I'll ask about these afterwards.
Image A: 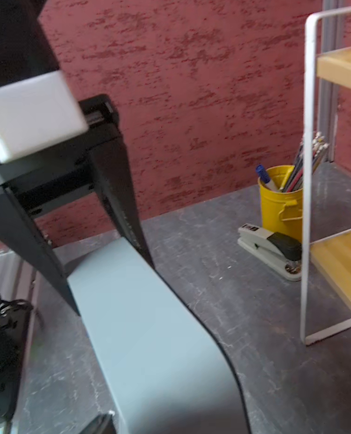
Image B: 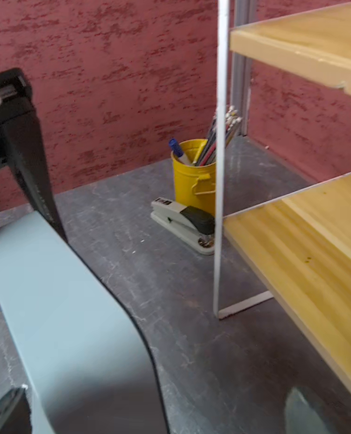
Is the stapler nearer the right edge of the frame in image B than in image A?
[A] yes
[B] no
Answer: B
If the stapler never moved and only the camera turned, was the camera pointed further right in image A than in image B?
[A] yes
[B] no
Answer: B
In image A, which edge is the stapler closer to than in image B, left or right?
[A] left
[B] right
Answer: B
